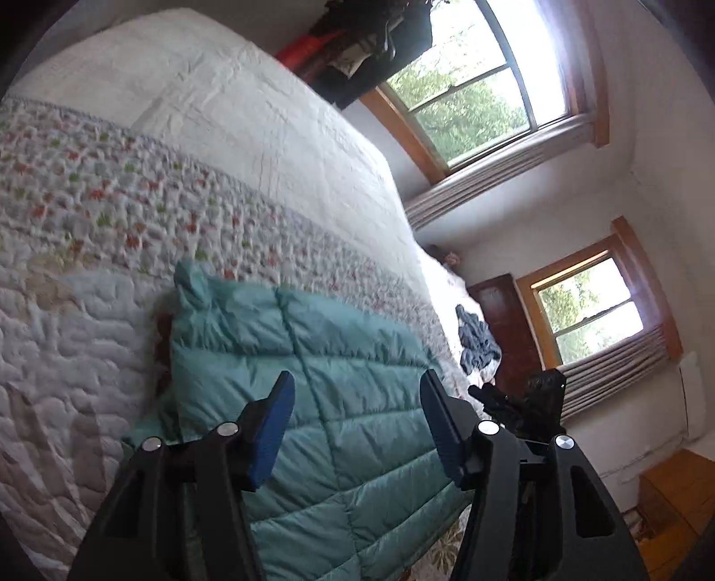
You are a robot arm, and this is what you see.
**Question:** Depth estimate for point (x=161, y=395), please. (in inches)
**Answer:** Approx. 5.6 inches

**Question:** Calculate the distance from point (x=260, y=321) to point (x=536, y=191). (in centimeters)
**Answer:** Approx. 299.4 centimeters

